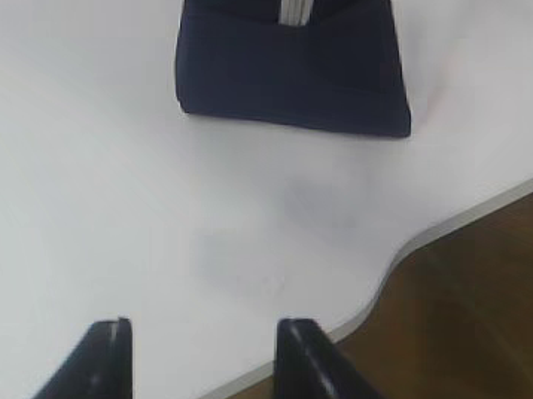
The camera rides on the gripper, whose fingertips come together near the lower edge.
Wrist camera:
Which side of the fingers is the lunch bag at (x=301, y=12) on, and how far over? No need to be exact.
5 centimeters to the right

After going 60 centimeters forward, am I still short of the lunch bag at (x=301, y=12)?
no

